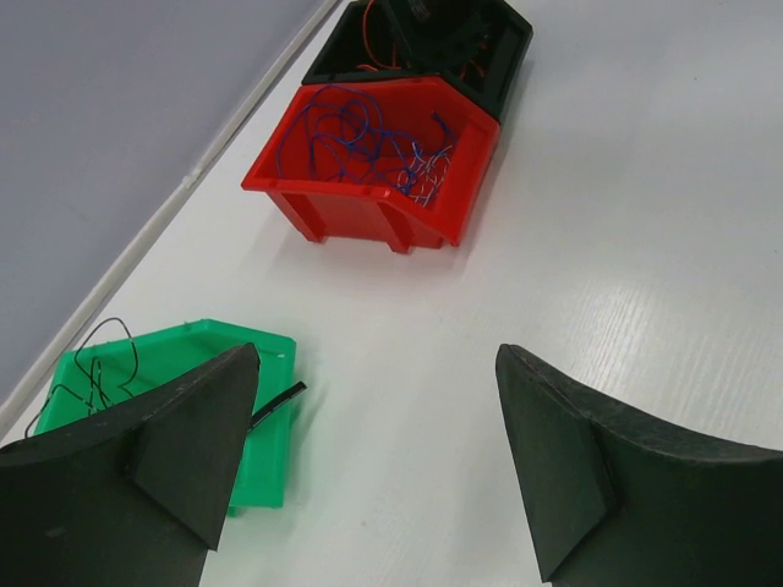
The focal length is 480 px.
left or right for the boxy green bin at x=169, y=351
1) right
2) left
2
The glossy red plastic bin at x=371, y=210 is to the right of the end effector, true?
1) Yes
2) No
2
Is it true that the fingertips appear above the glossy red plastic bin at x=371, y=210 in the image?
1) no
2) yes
1
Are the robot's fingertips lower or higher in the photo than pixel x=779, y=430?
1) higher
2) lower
1
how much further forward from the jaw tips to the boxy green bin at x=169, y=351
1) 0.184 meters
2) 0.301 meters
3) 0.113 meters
3
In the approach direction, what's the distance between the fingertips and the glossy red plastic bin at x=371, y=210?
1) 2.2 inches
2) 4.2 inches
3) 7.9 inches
3
